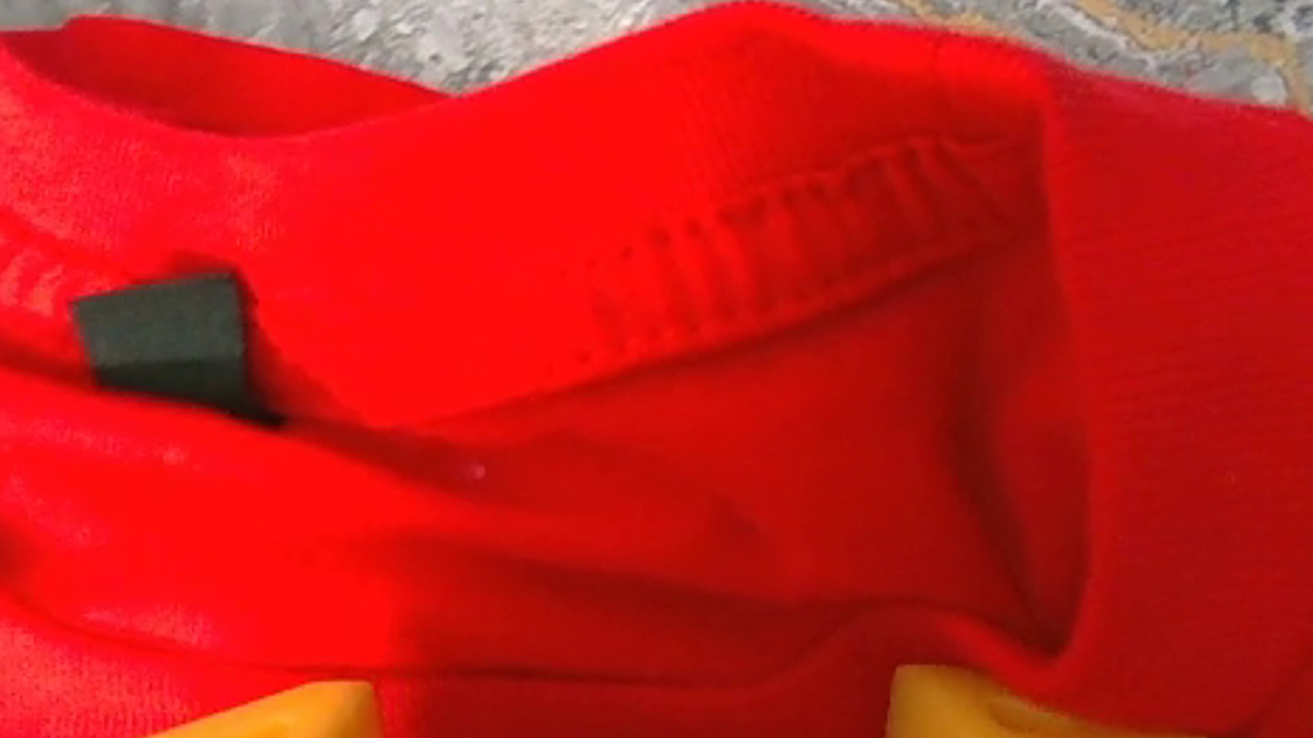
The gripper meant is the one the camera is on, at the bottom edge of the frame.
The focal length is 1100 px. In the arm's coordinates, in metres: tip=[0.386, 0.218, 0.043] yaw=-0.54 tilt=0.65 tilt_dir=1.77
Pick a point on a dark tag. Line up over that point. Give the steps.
Dark tag: at (173, 339)
Where the gripper would land: (670, 700)
Offset right in the picture ≈ -0.046 m
Offset up in the picture ≈ 0.033 m
Picture right, in the arm's axes = (cos(yaw), sin(yaw)) = (cos(-0.54), sin(-0.54)) = (0.858, -0.514)
Picture up, in the arm's axes = (-sin(yaw), cos(yaw)) = (0.514, 0.858)
Move = offset right · picture right + offset up · picture up = -0.046 · (0.858, -0.514) + 0.033 · (0.514, 0.858) = (-0.023, 0.052) m
Goal = tip + move = (0.386, 0.218) + (-0.023, 0.052) = (0.363, 0.270) m
Length of the move = √((-0.023)² + 0.052²) = 0.057 m
Already lined up (within 0.02 m)? 0.057 ≥ 0.02, so no
